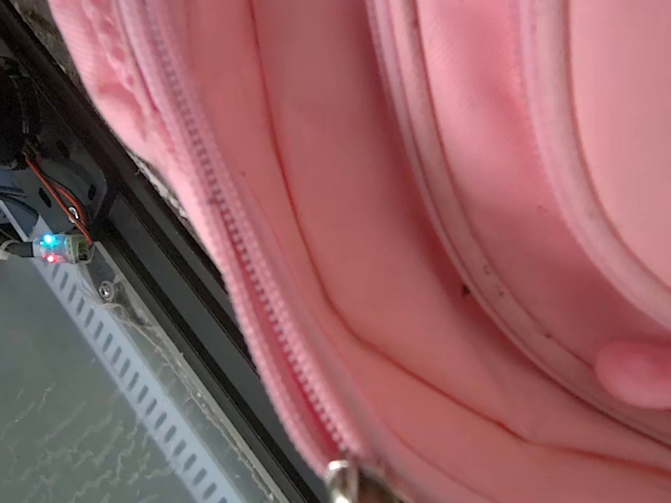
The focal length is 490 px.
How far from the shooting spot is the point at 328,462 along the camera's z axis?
0.295ft

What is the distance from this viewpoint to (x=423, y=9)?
0.098m

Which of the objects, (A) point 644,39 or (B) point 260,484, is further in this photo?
(B) point 260,484

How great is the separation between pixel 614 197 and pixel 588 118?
0.047ft

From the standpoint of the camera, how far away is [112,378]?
0.352m

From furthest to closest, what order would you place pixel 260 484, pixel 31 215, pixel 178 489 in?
1. pixel 31 215
2. pixel 178 489
3. pixel 260 484

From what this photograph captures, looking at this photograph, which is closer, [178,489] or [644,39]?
[644,39]

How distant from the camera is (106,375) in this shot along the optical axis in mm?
356

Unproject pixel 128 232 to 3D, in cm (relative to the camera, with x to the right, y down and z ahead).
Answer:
(-13.3, -1.1, 32.2)

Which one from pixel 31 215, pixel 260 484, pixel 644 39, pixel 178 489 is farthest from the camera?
pixel 31 215

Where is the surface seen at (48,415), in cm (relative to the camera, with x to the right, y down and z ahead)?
(-23.5, 12.6, 40.6)

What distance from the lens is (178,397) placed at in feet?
1.040

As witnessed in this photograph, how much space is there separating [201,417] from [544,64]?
0.285 metres

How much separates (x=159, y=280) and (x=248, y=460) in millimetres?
118

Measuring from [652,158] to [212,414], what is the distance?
279 mm

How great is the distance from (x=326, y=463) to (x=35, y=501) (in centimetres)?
47.3

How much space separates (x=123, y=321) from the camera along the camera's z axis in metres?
0.336

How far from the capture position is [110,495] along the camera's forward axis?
0.378m

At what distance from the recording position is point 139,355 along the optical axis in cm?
33.4

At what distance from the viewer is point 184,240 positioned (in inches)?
11.80

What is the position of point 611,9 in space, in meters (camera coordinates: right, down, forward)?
(0.044, -0.035, 0.078)

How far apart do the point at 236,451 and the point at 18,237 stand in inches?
9.45
